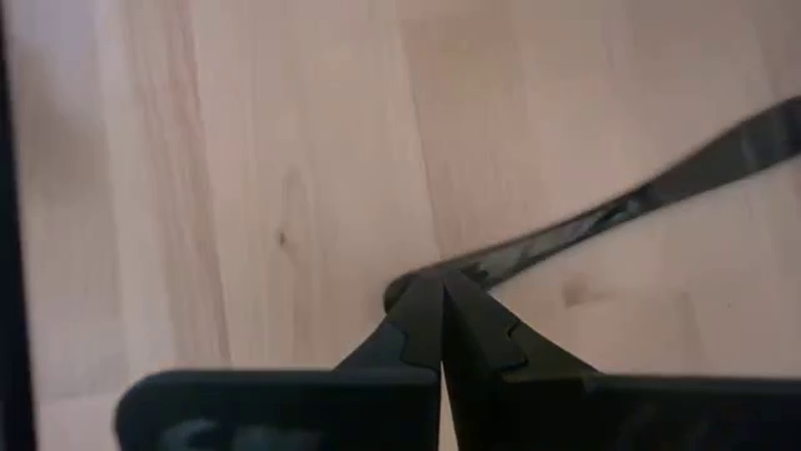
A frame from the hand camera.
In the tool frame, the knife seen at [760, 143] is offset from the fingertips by thirteen centimetres right, three centimetres up and six centimetres forward.
